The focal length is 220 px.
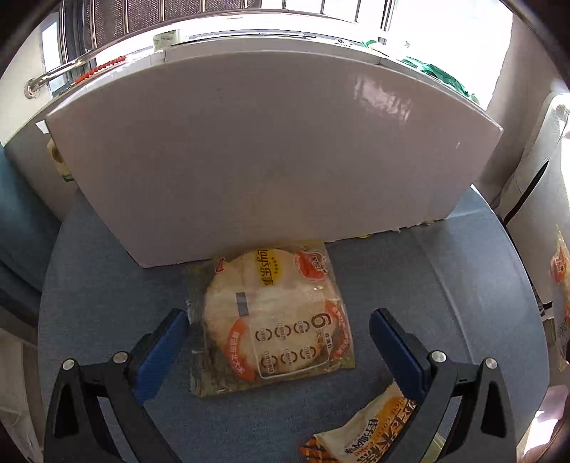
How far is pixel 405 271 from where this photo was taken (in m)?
0.15

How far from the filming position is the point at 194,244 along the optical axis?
0.408 feet

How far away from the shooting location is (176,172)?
0.08 metres

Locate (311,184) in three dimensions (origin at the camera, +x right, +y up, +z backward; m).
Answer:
(0.015, 0.031, -0.104)

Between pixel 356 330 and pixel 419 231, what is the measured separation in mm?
116

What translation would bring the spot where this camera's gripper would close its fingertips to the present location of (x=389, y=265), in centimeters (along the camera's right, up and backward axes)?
(8.2, 2.1, -2.0)

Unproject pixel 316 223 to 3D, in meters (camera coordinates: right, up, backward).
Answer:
(0.022, 0.014, -0.134)

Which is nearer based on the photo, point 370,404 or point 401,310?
point 370,404

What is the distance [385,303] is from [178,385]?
14.1 cm

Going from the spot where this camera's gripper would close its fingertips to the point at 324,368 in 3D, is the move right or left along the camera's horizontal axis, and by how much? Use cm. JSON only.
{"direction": "right", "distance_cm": 2.4}

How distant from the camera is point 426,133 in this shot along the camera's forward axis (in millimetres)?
86

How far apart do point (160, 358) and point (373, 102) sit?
0.14 metres

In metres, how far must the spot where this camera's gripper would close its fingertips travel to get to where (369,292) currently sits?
0.06

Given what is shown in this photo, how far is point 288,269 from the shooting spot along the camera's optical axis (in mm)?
124

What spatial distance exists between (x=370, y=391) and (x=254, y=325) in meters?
0.08

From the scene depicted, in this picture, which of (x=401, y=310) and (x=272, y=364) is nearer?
(x=272, y=364)

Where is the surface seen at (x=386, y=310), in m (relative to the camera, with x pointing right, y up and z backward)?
(0.053, -0.032, -0.098)

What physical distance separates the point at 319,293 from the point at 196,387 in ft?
0.29

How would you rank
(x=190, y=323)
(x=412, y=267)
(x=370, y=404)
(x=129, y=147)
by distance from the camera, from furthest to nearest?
(x=412, y=267) > (x=190, y=323) > (x=370, y=404) > (x=129, y=147)

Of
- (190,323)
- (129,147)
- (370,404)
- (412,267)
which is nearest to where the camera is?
(129,147)

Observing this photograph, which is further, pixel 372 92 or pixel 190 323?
pixel 190 323

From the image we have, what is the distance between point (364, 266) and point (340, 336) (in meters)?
0.06

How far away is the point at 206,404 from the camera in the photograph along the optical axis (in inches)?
3.66

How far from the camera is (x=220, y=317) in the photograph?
0.10 meters

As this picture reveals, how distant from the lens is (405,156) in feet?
0.32

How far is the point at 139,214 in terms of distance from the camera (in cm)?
9.3

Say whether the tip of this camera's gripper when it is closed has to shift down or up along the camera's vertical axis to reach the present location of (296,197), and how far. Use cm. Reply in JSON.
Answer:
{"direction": "up", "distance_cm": 6.0}
